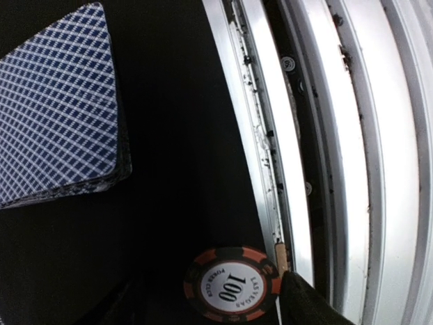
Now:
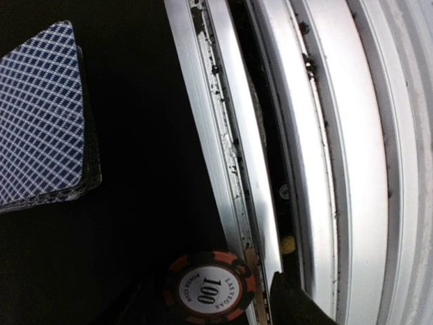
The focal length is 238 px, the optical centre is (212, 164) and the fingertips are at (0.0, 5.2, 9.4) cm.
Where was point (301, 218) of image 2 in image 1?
[336, 212]
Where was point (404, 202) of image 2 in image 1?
out of view
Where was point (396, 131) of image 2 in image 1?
[427, 125]
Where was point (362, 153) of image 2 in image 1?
[396, 145]
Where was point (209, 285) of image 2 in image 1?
[233, 282]
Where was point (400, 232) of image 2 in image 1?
[429, 227]
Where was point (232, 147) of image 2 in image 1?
[265, 139]
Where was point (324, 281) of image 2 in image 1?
[356, 276]
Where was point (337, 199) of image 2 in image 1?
[371, 193]
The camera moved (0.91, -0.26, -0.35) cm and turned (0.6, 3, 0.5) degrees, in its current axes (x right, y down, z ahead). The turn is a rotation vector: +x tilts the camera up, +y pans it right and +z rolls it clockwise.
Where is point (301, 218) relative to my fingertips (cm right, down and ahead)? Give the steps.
Match in image 1: (336, 212)
Lens distortion: too large to triangulate
Depth by eye: about 9.2 cm
Right of the camera: about 3.7 cm
Down from the camera: about 2.2 cm
From the fingertips = (right, down, depth) - fingertips = (3.7, 2.2, 9.2) - (0.0, 5.2, 9.4) = (3.7, -3.0, -0.2) cm
Would closing now pinch that exact spot? no
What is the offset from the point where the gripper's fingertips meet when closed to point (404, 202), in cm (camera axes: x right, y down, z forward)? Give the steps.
Match in image 1: out of view, so can't triangulate
Depth by eye: about 8.2 cm
Right of the camera: about 8.7 cm
Down from the camera: about 1.8 cm
From the fingertips = (right, down, depth) - fingertips = (8.7, 1.8, 8.2) - (0.0, 5.2, 9.4) = (8.7, -3.4, -1.2) cm
Would closing now pinch that exact spot? no
